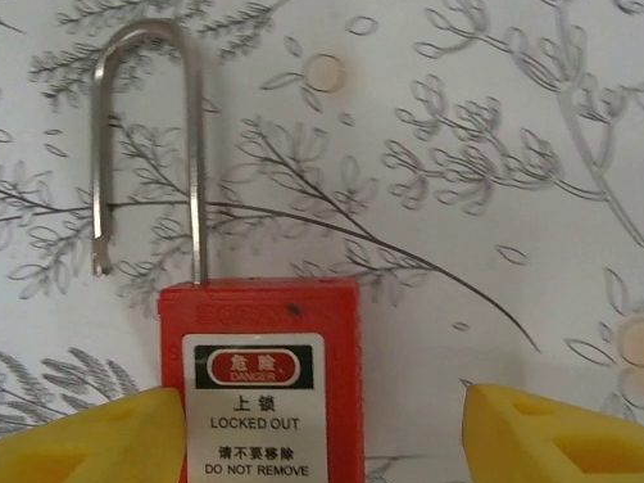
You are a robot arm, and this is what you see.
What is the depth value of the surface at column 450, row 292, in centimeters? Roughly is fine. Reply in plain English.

From where the picture was taken, the surface at column 450, row 292 is about 11 centimeters away.

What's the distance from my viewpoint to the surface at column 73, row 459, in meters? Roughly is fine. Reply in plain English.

In camera coordinates, the surface at column 73, row 459 has a depth of 0.07 meters.

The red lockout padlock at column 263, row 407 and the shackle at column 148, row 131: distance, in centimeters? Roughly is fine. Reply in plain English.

The red lockout padlock at column 263, row 407 and the shackle at column 148, row 131 sit about 7 centimeters from each other.

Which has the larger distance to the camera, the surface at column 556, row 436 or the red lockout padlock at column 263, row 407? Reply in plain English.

Measured from the camera, the farther of the surface at column 556, row 436 and the red lockout padlock at column 263, row 407 is the red lockout padlock at column 263, row 407.

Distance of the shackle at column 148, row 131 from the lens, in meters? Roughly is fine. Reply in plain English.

From the viewpoint of this photo, the shackle at column 148, row 131 is 0.12 meters away.

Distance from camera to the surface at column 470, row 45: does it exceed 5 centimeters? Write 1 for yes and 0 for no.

1

